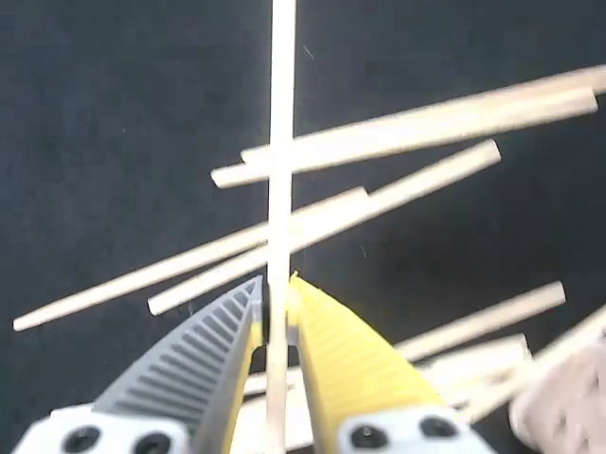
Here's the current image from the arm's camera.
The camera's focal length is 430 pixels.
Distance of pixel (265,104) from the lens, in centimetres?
~20.8 cm
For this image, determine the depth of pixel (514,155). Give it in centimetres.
~21.8 cm
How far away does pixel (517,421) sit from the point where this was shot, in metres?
~0.247 m
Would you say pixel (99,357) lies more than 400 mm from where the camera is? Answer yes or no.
no
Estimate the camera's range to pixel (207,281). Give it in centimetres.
~22.3 cm
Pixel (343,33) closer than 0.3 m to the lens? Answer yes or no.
yes
